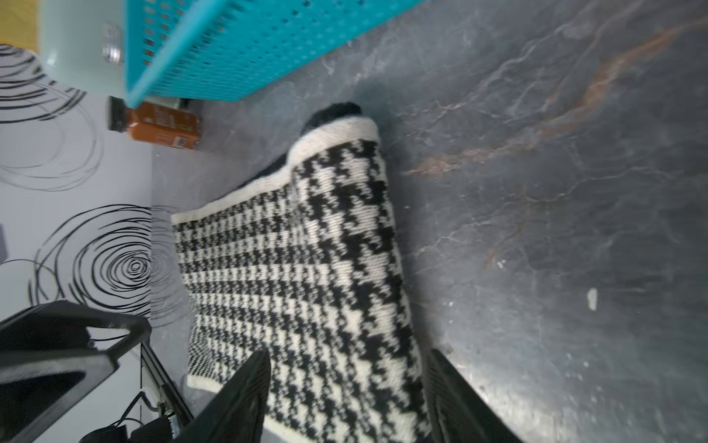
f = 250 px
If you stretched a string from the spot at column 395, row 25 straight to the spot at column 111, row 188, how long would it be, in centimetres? About 75 centimetres.
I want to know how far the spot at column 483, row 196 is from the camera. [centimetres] About 14 centimetres.
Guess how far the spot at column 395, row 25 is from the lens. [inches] About 7 inches.
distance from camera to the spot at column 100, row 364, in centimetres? About 16 centimetres.
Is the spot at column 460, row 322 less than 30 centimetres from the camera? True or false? True.
